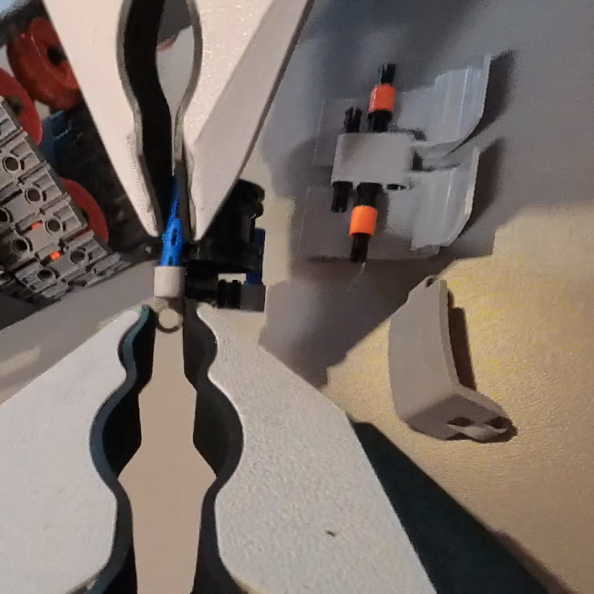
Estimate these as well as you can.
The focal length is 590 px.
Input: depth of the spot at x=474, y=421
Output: About 165 mm.
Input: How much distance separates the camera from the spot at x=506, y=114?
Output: About 199 mm.
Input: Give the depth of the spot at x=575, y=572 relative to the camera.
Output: About 158 mm.
